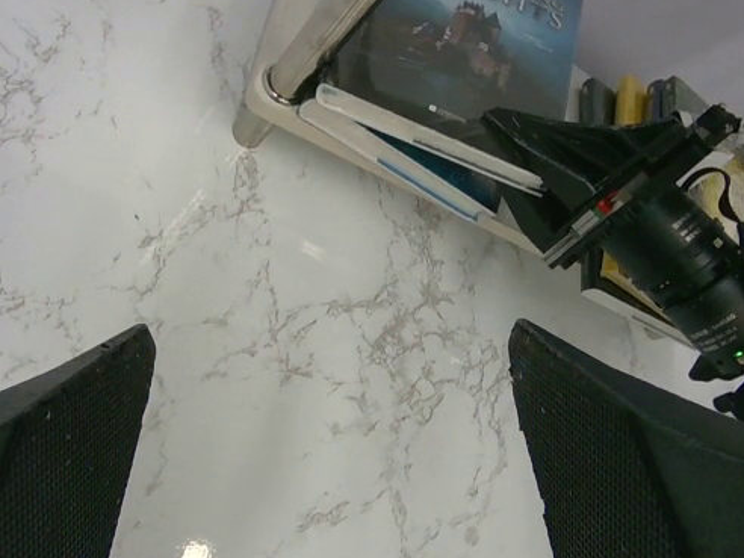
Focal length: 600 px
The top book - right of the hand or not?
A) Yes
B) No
A
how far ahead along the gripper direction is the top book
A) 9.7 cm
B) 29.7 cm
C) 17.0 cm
B
